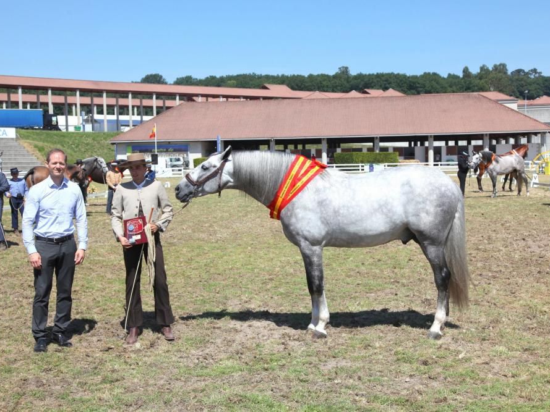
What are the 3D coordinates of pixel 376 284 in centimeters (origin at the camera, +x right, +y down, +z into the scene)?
(166, 129, 924)

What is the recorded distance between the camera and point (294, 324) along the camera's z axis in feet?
23.7

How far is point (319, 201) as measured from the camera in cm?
666

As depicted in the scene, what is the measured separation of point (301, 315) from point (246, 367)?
2.06 metres

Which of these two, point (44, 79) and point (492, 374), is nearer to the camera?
point (492, 374)

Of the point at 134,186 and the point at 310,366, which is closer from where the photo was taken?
the point at 310,366

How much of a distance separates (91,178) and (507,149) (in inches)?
1497

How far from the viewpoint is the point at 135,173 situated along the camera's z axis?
6556mm

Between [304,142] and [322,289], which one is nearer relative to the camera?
[322,289]

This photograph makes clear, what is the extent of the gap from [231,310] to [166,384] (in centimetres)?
270

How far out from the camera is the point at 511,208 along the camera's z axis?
18.8 meters

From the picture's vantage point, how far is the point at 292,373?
5492 millimetres

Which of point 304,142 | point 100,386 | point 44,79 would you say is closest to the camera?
point 100,386

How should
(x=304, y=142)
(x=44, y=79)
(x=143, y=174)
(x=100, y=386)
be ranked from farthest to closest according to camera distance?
(x=44, y=79) → (x=304, y=142) → (x=143, y=174) → (x=100, y=386)

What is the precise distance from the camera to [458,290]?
22.4 ft

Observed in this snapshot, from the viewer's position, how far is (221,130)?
52804 mm

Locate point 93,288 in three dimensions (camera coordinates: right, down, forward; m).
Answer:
(-3.05, 1.38, 9.46)

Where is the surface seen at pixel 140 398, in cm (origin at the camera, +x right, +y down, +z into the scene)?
(-119, 171, 501)

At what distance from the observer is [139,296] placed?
6.74 m

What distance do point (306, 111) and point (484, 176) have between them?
21589 mm

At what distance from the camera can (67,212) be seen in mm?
6383

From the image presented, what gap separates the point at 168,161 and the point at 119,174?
107 feet

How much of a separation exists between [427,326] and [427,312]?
68 centimetres
